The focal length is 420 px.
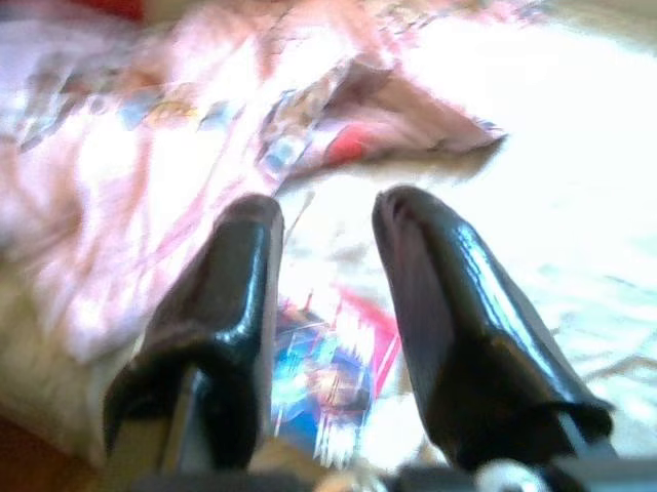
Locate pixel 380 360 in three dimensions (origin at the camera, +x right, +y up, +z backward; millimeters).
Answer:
(51, -113, -397)

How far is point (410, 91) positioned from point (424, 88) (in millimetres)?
21

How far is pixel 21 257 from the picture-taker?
0.419 metres

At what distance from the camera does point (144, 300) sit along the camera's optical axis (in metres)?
0.389

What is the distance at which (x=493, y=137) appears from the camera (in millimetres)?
628

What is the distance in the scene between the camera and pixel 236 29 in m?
0.724

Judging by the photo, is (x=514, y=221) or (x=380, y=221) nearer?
(x=380, y=221)

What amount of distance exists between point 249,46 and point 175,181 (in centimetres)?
35.7

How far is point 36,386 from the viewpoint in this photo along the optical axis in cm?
41.5

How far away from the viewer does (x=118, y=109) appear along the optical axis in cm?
49.7

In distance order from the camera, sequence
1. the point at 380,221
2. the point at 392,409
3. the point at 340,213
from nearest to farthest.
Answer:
the point at 380,221, the point at 392,409, the point at 340,213

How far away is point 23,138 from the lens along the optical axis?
0.431 meters

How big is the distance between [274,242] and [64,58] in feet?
2.195

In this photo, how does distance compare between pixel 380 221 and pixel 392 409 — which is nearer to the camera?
pixel 380 221

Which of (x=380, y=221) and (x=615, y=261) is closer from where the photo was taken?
(x=380, y=221)

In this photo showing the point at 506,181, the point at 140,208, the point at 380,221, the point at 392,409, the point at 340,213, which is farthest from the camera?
the point at 506,181

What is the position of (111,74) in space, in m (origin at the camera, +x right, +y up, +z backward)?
(-0.313, 0.245, -0.592)

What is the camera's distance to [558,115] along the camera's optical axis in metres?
0.736

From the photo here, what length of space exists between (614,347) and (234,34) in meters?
0.728

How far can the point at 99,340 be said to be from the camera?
37.7cm

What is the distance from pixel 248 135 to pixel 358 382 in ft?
1.075

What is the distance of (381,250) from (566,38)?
109.0cm

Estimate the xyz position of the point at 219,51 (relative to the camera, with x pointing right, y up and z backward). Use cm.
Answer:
(-17.6, 31.2, -66.5)
